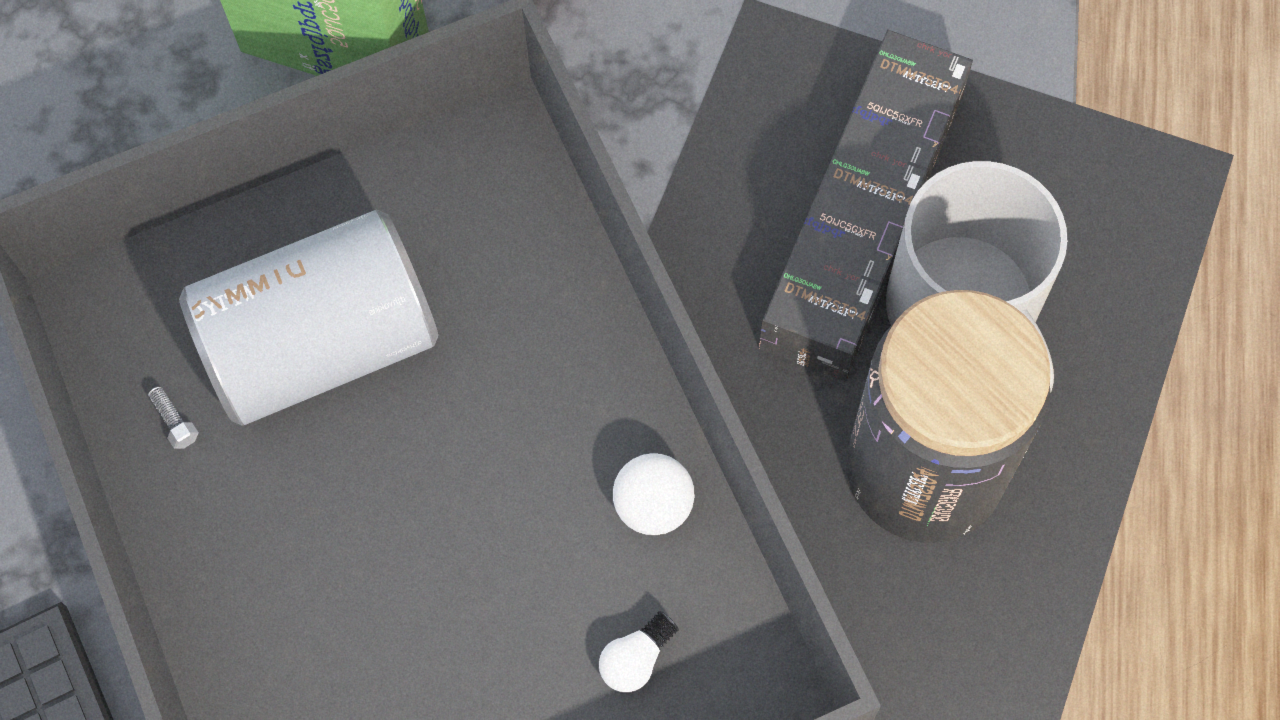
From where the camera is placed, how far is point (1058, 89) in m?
1.074

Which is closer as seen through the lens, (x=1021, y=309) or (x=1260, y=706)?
(x=1021, y=309)

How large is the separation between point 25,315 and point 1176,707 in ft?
3.322

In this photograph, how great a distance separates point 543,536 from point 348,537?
9.7 cm

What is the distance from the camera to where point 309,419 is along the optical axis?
1008 millimetres

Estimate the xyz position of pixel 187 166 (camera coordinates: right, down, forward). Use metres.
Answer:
(-0.229, -0.098, 1.007)

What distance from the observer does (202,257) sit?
1.041 m

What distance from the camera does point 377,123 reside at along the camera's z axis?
3.445ft

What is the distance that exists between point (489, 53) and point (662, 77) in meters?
0.101

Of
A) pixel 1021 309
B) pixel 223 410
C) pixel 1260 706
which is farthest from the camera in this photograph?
pixel 1260 706

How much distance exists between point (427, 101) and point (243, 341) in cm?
18.3

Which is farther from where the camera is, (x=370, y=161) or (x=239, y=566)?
(x=370, y=161)

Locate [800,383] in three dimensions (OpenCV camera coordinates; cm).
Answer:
(8.2, 1.2, 101.5)

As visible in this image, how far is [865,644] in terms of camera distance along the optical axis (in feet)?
3.171

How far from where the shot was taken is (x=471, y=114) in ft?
3.506

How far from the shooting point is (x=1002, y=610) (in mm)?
972

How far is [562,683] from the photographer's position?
958 millimetres
